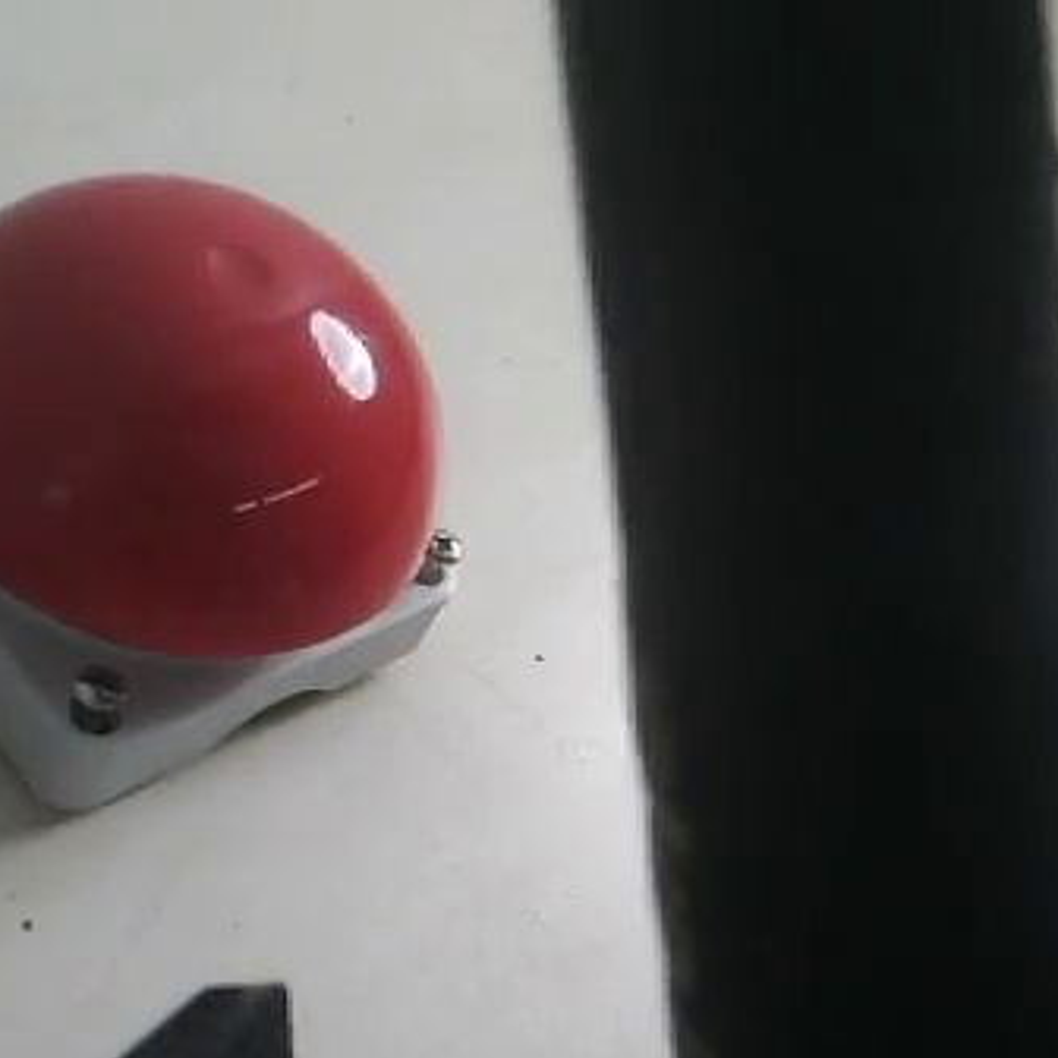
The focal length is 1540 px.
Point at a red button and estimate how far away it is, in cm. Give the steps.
Location: (155, 401)
Endpoints: (157, 177), (157, 650)
Apparent size = 650 - 177 = 473 px
Real size ≈ 7.6 cm
Distance from the camera = focal length × real size / apparent size = 1540 × 7.6 / 473 = 24.7 cm
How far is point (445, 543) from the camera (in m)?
0.290
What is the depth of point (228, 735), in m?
0.273
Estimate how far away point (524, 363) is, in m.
0.379
